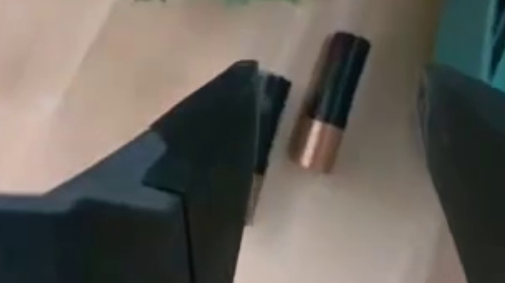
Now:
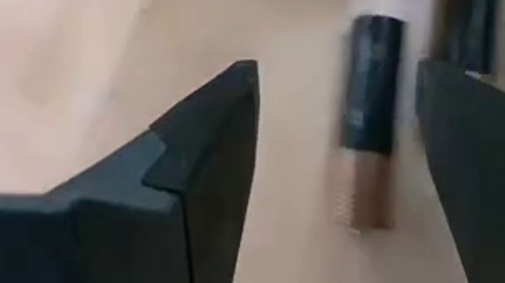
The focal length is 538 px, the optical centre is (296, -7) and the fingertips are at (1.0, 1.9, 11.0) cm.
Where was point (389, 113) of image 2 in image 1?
[268, 149]
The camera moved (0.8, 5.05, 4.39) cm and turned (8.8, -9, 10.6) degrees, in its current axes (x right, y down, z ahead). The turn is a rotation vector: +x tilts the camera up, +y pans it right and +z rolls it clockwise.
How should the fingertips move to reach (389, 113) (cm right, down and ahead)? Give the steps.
In image 1: (268, 149)
Lens distortion: small
With the camera's turn undone = (268, 149) rotated by (-8.8, 9, -10.6) degrees = (393, 240)
Disparity in y = 240 − 113 = 127 px
Pixels from centre = 240 − (-7) = 247 px
Depth = (focal length × move down − pixels from centre × move ahead) / disparity = (538 × 5.05 − 247 × 4.39) / 127 = (2716.9 − 1084.33) / 127 = 1632.57 / 127 = 12.9 cm
Right of the camera = (x − centre x) × depth / focal length = (389 − 296) × 12.9 / 538 = 2.2 cm
Down from the camera = (y − centre y) × depth / focal length = (113 − (-7)) × 12.9 / 538 = 2.9 cm
Offset = (right, down, depth) − fingertips = (2.2, 2.9, 12.9) − (1.0, 1.9, 11.0) = (1.2, 1.0, 1.9) cm
Between the fingers? no
